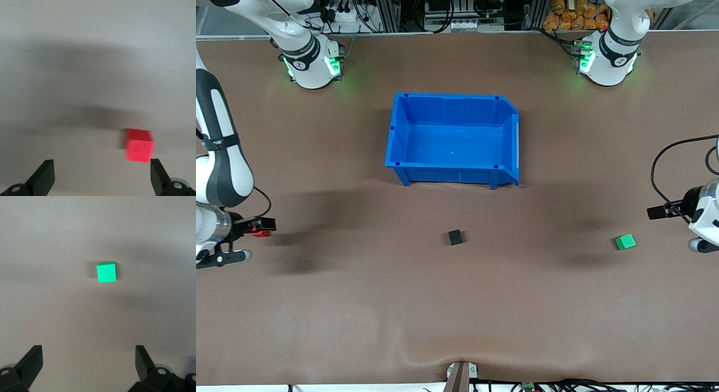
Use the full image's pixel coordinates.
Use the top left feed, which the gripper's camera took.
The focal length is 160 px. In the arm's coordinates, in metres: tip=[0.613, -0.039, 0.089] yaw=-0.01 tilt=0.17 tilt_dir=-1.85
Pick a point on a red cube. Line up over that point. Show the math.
Red cube: pixel (140, 146)
Going straight down, the gripper lands at: (108, 125)
Error right in the image ~ 0.045 m
Error up in the image ~ -0.020 m
Image right, in the arm's axes = (cos(yaw), sin(yaw)) = (cos(-0.01), sin(-0.01)) = (1.000, -0.010)
Image up, in the arm's axes = (-sin(yaw), cos(yaw)) = (0.010, 1.000)
Move = error right * image right + error up * image up = 0.045 * (1.000, -0.010) + (-0.020) * (0.010, 1.000) = (0.045, -0.020) m
Goal = tip + move = (0.613, -0.039) + (0.045, -0.020) = (0.658, -0.059) m
Distance to move = sqrt(0.045**2 + (-0.020)**2) = 0.049 m
Lined up to begin with (within 0.02 m)? 0.049 >= 0.02, so no
